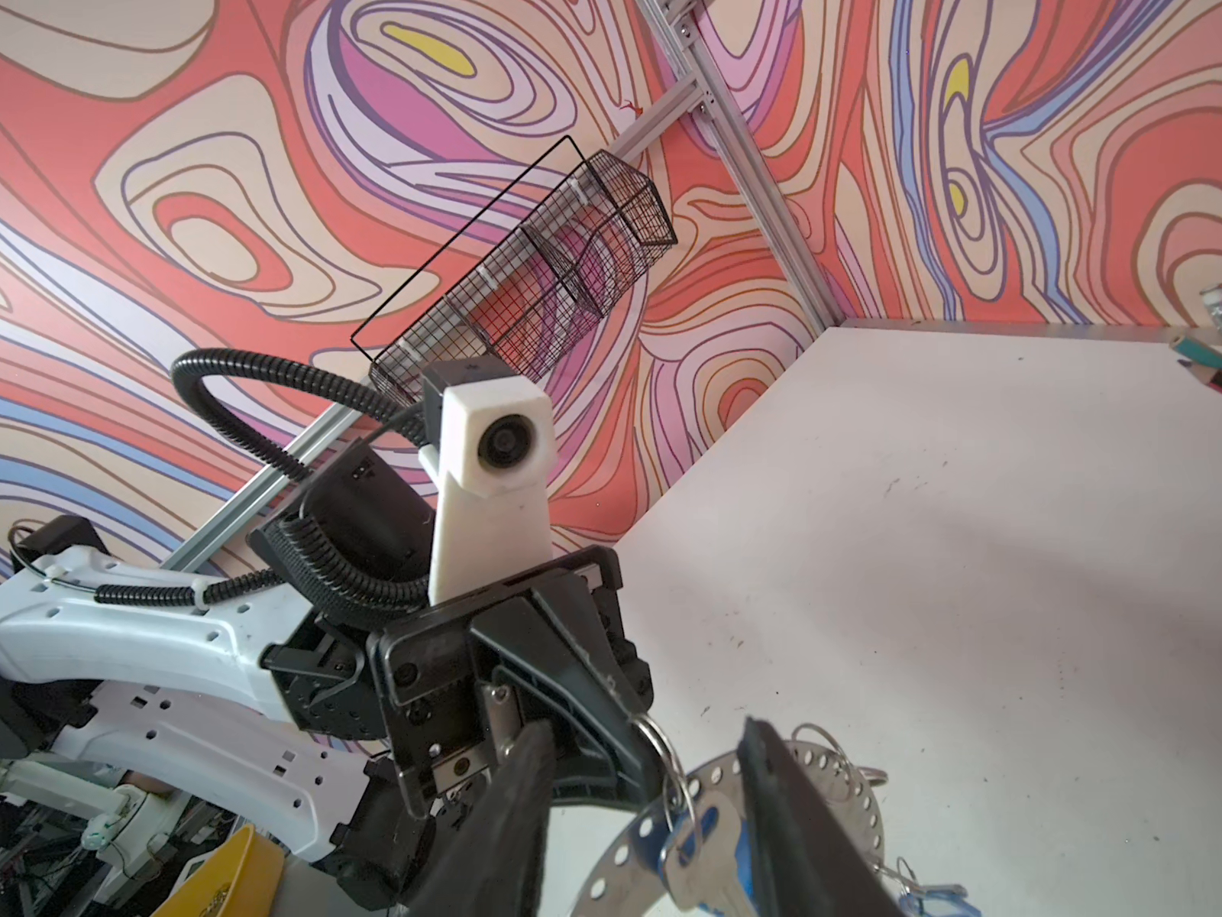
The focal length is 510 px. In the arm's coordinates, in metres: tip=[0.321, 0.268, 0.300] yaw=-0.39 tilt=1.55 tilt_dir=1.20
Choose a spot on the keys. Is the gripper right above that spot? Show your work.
Keys: at (709, 870)
Spot straight below the gripper: below the image
Error right in the image ≈ -0.015 m
Error up in the image ≈ 0.005 m
Image right, in the arm's axes = (cos(yaw), sin(yaw)) = (cos(-0.39), sin(-0.39)) = (0.925, -0.380)
Image up, in the arm's axes = (-sin(yaw), cos(yaw)) = (0.380, 0.925)
Move = error right · image right + error up · image up = -0.015 · (0.925, -0.380) + 0.005 · (0.380, 0.925) = (-0.012, 0.010) m
New position = tip + move = (0.321, 0.268) + (-0.012, 0.010) = (0.309, 0.278) m
Length of the move = √((-0.012)² + 0.010²) = 0.016 m
Lined up (within 0.02 m)? 0.016 < 0.02, so yes
